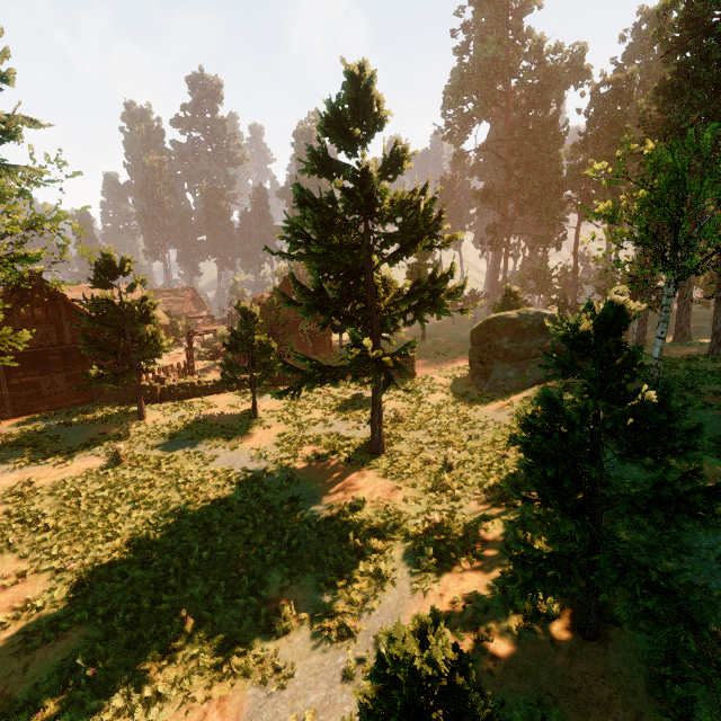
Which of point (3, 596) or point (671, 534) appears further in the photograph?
point (3, 596)

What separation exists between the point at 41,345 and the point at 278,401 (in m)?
14.2

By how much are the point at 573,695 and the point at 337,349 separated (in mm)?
35767

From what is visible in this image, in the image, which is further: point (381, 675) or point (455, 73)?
point (455, 73)

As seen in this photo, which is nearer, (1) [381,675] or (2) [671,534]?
(1) [381,675]

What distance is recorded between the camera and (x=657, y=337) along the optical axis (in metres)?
15.6

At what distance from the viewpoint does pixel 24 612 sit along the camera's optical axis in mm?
9227

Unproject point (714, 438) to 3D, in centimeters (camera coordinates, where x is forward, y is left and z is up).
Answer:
(1204, -1183, -261)

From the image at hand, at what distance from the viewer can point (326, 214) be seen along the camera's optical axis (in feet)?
41.5

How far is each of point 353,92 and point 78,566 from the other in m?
16.7

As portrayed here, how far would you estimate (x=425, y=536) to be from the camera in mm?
10445

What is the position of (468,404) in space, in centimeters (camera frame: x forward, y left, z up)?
(2027, -605, -250)

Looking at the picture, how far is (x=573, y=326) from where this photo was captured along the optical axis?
577 centimetres

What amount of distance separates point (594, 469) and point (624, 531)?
5717 mm

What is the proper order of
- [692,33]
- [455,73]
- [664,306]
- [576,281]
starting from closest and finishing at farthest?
[664,306]
[692,33]
[576,281]
[455,73]

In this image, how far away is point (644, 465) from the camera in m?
5.57

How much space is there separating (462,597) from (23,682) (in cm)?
965

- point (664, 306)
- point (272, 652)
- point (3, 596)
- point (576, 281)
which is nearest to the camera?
point (272, 652)

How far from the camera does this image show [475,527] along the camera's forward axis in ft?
34.1

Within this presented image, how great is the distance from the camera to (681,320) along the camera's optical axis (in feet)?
101

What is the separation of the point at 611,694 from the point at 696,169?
34504 mm

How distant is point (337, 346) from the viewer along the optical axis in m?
42.8

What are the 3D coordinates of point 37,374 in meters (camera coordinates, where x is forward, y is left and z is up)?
(20.84, 18.66, -0.81)
